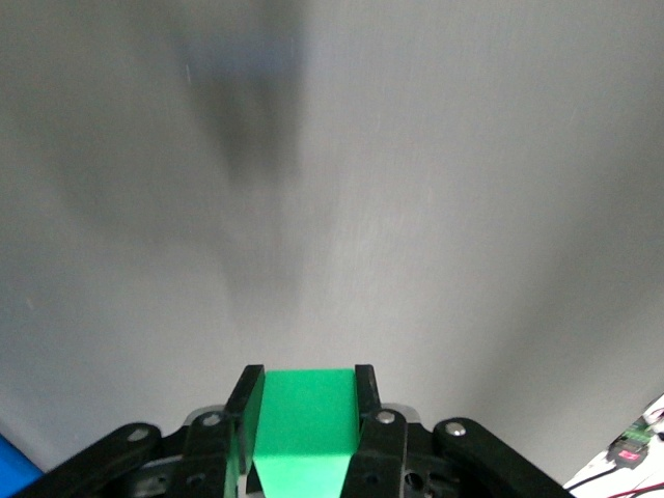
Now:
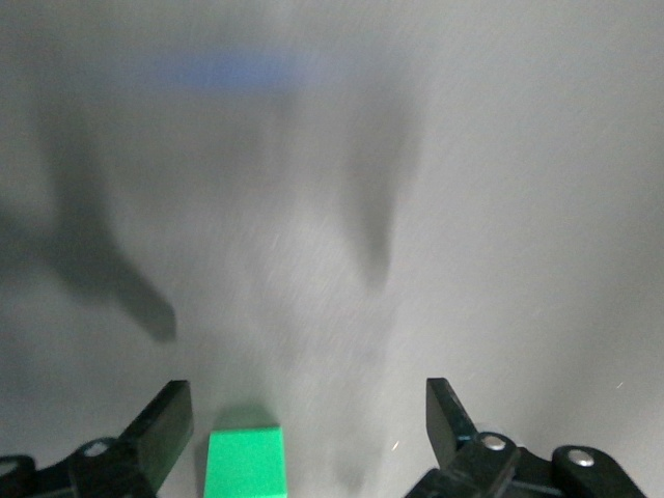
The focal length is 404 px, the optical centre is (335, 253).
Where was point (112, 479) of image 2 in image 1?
on the gripper
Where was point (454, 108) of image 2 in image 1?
[374, 368]
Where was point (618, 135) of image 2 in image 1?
[458, 371]
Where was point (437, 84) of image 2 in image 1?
[366, 363]
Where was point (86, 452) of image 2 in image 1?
on the gripper
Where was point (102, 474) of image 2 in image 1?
on the gripper
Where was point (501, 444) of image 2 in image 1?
on the gripper
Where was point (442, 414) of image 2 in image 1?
on the gripper
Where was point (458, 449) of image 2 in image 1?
on the gripper
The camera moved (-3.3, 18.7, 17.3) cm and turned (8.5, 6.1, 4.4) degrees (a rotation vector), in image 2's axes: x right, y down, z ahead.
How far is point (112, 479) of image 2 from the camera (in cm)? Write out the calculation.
Same point in image 1: it moves with the camera, so can't triangulate
Estimated depth ≈ 8.7 cm
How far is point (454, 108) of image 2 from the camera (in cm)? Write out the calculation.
Same point in image 1: (374, 368)
Lens distortion: small
Without the rotation = (374, 368) rotated by (-8.5, -6.1, -4.4) degrees = (343, 433)
Shift in y = 433 - 108 = 325 px
Pixels from centre = 433 - 253 = 180 px
Depth = (focal length × move down - pixels from centre × move ahead) / shift = (404 × 18.7 - 180 × 17.3) / 325 = (7554.8 - 3114) / 325 = 4440.8 / 325 = 13.7 cm
